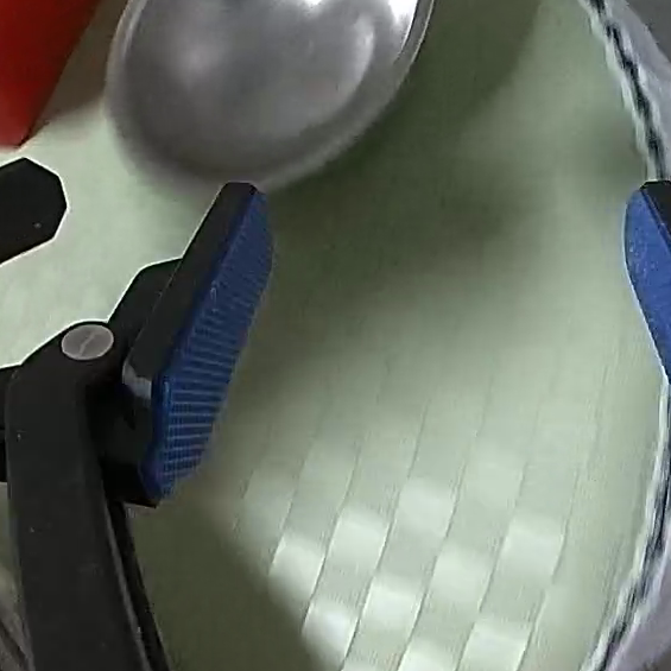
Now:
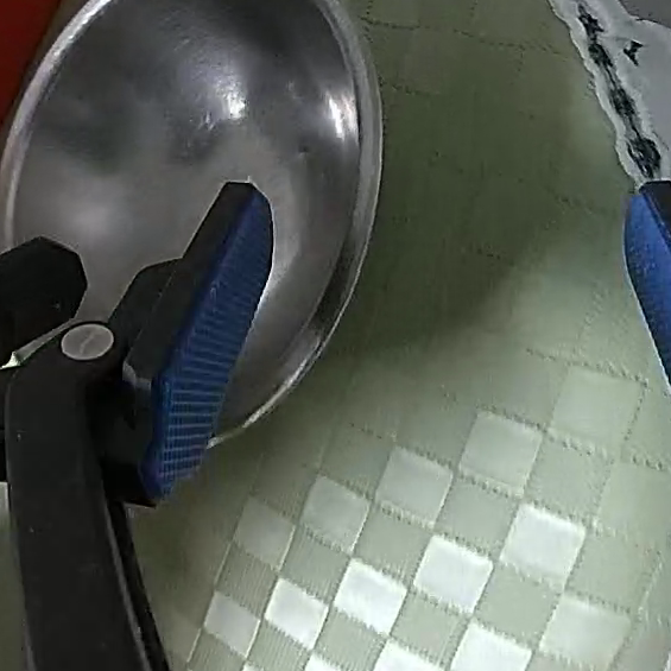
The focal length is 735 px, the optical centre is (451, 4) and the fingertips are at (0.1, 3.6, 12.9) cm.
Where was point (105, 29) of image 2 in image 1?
out of view
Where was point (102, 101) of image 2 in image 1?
[191, 20]
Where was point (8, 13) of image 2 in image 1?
out of view
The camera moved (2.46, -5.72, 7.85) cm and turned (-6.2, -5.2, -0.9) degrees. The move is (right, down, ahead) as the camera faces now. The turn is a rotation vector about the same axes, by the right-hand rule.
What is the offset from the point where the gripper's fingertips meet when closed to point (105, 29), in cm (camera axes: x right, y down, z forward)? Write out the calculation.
In image 1: out of view, so can't triangulate
Depth by eye ~ 17.5 cm
Right of the camera ~ -8.9 cm
Down from the camera ~ 0.6 cm
Offset = (right, down, depth) - fingertips = (-8.9, 0.6, 17.5) - (0.1, 3.6, 12.9) = (-9.0, -3.0, 4.6) cm
Between the fingers? no
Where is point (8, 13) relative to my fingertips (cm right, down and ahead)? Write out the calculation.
In image 1: out of view, so can't triangulate
Depth by eye ~ 24.2 cm
Right of the camera ~ -16.7 cm
Down from the camera ~ 0.4 cm
Offset = (right, down, depth) - fingertips = (-16.7, 0.4, 24.2) - (0.1, 3.6, 12.9) = (-16.8, -3.2, 11.3) cm
Between the fingers? no
